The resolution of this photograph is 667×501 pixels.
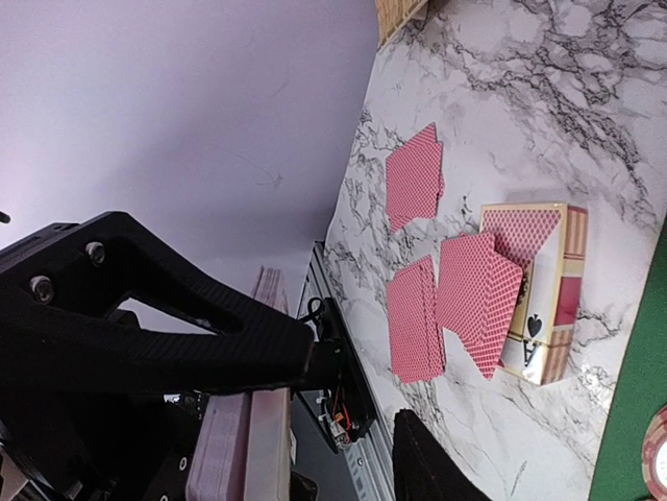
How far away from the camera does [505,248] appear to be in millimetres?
180

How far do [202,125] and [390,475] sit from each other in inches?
18.87

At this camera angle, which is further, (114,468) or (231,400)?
(114,468)

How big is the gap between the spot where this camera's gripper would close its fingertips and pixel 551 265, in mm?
129

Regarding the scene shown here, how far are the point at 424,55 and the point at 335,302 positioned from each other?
13.11 inches

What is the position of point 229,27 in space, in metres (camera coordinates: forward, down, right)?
(0.382, -0.275, -0.119)

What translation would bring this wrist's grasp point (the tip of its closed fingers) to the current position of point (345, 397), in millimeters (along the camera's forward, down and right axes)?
(311, 126, 23)

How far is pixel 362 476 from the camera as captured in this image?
0.360 m

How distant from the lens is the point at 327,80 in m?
0.452

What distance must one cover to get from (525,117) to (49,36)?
53.5 cm

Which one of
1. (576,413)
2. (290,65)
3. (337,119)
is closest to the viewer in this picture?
(576,413)

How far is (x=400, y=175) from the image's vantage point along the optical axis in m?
0.335

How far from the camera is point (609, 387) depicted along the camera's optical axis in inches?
4.88

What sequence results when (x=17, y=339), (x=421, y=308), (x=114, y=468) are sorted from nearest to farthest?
(x=17, y=339) → (x=114, y=468) → (x=421, y=308)

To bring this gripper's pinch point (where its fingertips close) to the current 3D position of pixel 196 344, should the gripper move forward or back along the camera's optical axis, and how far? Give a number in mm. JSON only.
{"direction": "back", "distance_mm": 28}

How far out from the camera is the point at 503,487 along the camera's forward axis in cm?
17.2

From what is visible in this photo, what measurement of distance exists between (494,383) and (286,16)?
1.481 ft

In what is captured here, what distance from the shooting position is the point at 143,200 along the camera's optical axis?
19.41 inches

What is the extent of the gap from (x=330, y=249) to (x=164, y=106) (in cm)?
31.1

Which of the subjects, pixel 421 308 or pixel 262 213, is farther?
pixel 262 213

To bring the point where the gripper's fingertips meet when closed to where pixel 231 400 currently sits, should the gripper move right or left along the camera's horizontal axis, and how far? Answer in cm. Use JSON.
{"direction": "left", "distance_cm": 1.9}

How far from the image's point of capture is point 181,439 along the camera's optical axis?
4.85 inches

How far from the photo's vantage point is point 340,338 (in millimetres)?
442

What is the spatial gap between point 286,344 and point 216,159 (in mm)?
463

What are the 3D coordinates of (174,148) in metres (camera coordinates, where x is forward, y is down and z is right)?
(0.460, -0.138, -0.210)

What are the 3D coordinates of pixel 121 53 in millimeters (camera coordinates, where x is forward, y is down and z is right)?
(363, -248, -260)

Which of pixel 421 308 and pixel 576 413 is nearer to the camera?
pixel 576 413
